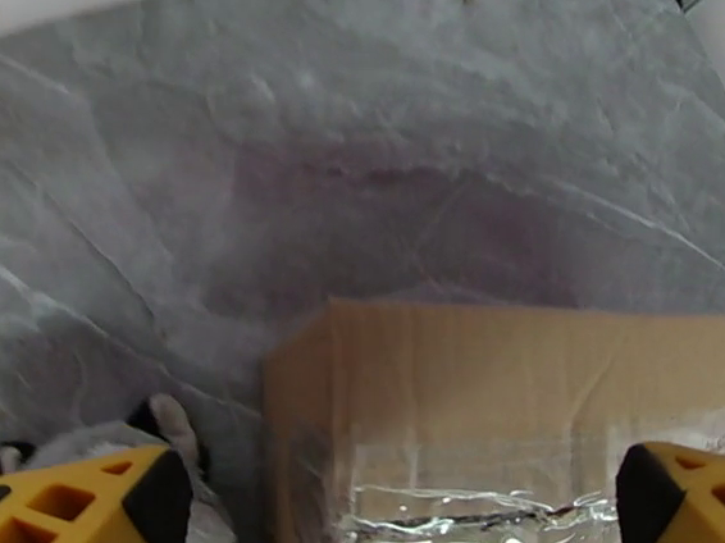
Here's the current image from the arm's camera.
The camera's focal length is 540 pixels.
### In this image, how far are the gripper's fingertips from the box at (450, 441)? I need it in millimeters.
51 millimeters.

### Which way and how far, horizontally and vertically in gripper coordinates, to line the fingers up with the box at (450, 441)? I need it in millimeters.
9 millimeters to the right, 34 millimeters down.

